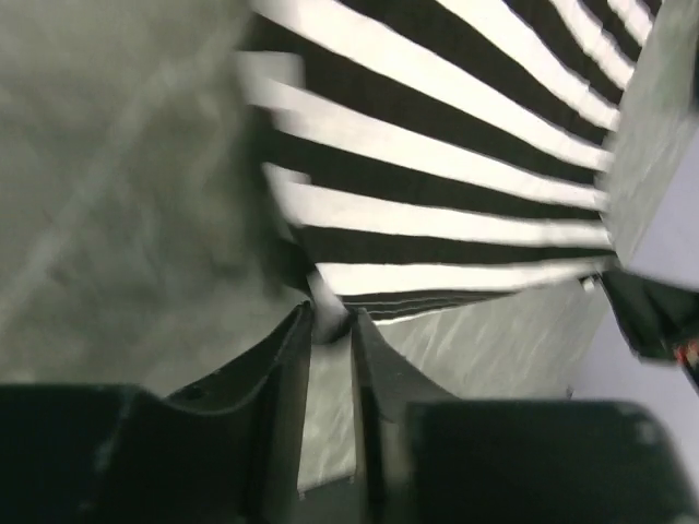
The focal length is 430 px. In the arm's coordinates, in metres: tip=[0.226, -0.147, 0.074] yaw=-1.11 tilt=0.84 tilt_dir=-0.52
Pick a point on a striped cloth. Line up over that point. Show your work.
Striped cloth: pixel (435, 157)
Where the gripper would land: (239, 257)
Error right in the image ≈ 0.113 m
Error up in the image ≈ 0.032 m
Image right, in the arm's axes = (cos(yaw), sin(yaw)) = (cos(-1.11), sin(-1.11)) = (0.445, -0.896)
Image up, in the arm's axes = (-sin(yaw), cos(yaw)) = (0.896, 0.445)
Move = error right × image right + error up × image up = 0.113 × (0.445, -0.896) + 0.032 × (0.896, 0.445) = (0.079, -0.087) m
Target = tip + move = (0.226, -0.147) + (0.079, -0.087) = (0.305, -0.234) m
Length of the move = √(0.079² + (-0.087)²) = 0.118 m
Already lined up (within 0.02 m)? 0.118 ≥ 0.02, so no
